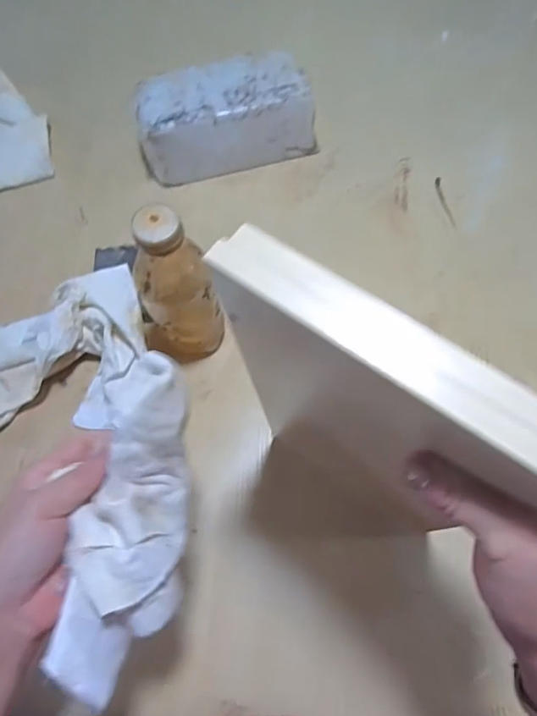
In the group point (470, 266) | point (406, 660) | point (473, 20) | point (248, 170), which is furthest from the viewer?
point (473, 20)

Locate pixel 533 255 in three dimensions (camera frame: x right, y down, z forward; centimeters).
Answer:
(32.2, -12.5, 60.9)

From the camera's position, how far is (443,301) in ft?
1.949

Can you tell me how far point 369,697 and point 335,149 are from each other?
0.646m

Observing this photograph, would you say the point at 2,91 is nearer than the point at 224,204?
No

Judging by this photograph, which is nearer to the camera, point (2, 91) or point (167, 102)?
point (167, 102)

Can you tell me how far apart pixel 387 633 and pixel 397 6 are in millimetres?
932

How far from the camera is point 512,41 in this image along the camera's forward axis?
30.57 inches

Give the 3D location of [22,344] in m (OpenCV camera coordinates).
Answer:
(-0.272, -0.015, 0.554)

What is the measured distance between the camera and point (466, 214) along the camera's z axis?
640 mm

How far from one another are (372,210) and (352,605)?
1.550 feet

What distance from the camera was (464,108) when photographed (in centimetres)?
72.2

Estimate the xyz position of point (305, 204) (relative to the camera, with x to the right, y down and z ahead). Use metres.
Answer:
(0.049, -0.206, 0.669)

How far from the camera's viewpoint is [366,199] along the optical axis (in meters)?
0.669

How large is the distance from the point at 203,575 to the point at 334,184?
0.513 metres

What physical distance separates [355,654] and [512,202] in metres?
0.558

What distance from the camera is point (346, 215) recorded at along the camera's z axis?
0.662 metres

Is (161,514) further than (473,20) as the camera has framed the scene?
No

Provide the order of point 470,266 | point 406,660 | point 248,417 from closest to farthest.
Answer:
point 406,660 → point 248,417 → point 470,266

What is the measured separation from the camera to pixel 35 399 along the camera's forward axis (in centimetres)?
55.6

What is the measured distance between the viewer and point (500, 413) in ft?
0.566

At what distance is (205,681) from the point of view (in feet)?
1.471

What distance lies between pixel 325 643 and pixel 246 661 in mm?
74
